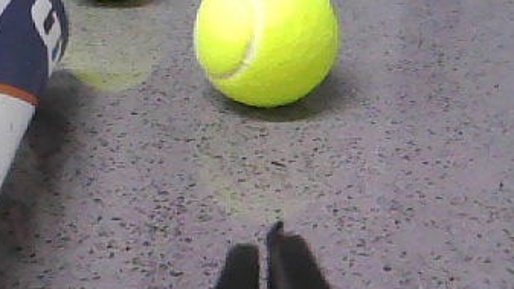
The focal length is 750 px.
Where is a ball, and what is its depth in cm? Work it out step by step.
Location: (267, 35)
Edges: (194, 35), (337, 35)
Span in the image = 337 − 194 = 143 px
Real span ≈ 6.5 cm
Depth = focal length × real span ÷ span in the image = 750 × 6.5 ÷ 143 = 34.1 cm
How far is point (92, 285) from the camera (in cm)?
23.8
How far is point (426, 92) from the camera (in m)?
0.369
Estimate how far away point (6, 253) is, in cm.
25.2
